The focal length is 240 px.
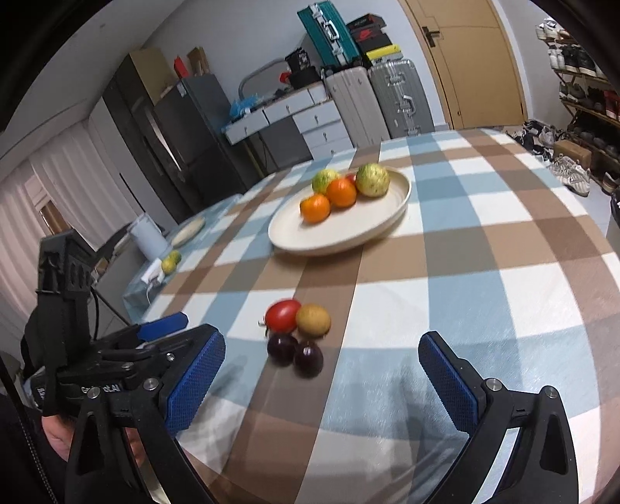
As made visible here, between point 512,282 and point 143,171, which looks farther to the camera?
point 143,171

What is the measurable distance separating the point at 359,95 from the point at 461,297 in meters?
2.00

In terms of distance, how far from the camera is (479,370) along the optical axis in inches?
4.66

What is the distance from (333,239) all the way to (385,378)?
0.597 feet

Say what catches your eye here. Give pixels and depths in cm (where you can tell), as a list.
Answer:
- brown kiwi (314, 318): 18.4 cm
- cream plate (349, 233)
- red tomato (282, 315): 20.0 cm

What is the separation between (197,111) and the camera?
5.321ft

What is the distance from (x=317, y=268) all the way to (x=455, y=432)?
0.21 metres

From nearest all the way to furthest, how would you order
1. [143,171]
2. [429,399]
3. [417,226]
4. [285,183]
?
1. [429,399]
2. [417,226]
3. [285,183]
4. [143,171]

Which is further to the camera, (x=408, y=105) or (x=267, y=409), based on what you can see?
(x=408, y=105)

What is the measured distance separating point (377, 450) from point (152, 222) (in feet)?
4.38

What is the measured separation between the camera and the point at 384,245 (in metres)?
0.25

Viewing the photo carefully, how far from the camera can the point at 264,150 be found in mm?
2377

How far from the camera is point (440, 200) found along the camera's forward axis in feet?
0.88

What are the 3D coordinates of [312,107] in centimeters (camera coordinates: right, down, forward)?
(-6.9, -147.0, 181.8)

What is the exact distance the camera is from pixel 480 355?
12.5 centimetres

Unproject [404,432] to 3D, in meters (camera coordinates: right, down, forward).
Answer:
(0.051, 0.100, 0.112)

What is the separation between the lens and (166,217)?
109.38 inches

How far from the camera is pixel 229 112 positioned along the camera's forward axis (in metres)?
1.95
